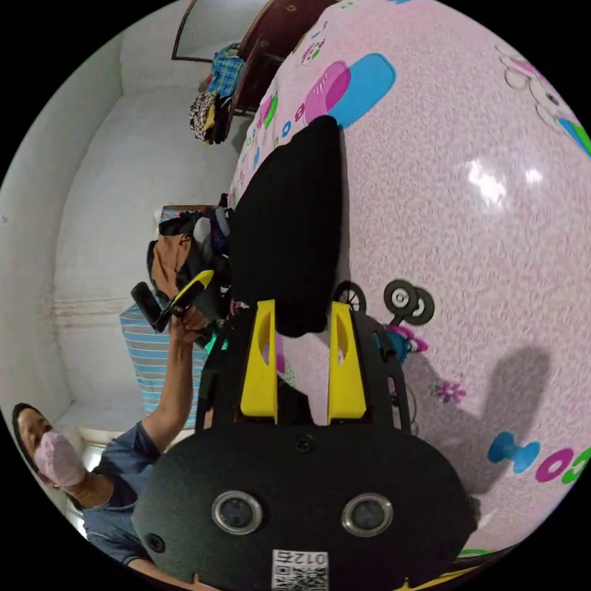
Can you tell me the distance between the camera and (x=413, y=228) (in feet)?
0.467

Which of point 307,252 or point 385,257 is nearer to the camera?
point 385,257

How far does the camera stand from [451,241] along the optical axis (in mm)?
112

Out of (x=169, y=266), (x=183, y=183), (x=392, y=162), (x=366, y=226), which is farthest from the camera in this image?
(x=183, y=183)

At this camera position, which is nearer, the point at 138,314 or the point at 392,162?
the point at 392,162

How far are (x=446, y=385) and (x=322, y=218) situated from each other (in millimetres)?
223

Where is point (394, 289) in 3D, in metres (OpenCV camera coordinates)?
(0.099, -0.006, 0.169)

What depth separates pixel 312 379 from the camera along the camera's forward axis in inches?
13.18

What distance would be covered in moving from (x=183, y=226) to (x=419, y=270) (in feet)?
4.173

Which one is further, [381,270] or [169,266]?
[169,266]

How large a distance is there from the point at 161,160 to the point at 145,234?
114.7 cm

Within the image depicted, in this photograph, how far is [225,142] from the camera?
217.3 centimetres

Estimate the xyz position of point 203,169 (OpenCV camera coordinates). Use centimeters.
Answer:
(-134.4, -181.9, 213.6)

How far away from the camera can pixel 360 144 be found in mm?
179

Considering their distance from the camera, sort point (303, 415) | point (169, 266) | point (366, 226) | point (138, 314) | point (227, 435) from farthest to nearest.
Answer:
point (138, 314) > point (169, 266) > point (303, 415) > point (366, 226) > point (227, 435)

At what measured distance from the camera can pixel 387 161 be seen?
0.500 ft

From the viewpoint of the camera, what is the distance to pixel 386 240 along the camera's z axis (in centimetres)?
17.2

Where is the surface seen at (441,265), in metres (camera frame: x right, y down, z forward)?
(0.119, -0.025, 0.122)

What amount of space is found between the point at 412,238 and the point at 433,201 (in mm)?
39

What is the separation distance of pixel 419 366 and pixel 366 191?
196 mm

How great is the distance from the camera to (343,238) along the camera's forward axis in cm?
23.4

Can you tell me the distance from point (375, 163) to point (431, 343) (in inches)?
7.74

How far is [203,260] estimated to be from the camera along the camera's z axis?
934 millimetres
